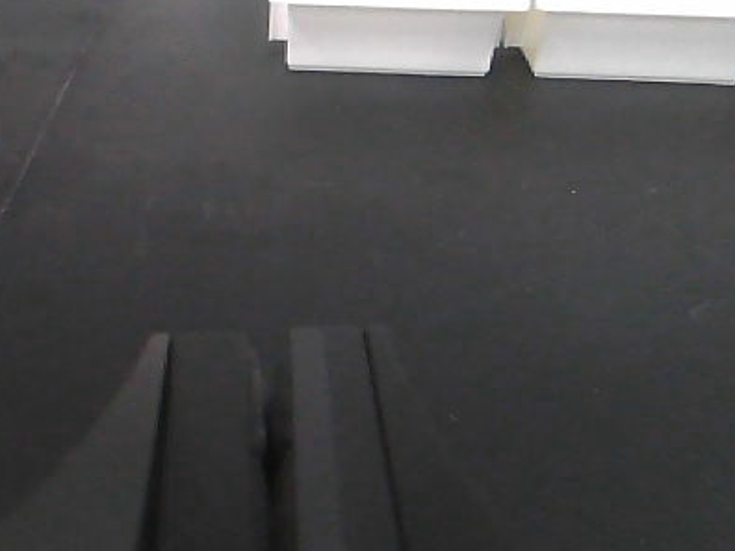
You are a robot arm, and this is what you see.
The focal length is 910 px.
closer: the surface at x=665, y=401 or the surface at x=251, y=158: the surface at x=665, y=401
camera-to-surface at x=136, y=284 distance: 389mm
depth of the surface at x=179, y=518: 83mm
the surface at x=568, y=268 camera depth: 428mm
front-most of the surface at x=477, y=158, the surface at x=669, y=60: the surface at x=477, y=158
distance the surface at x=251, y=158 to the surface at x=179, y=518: 412mm
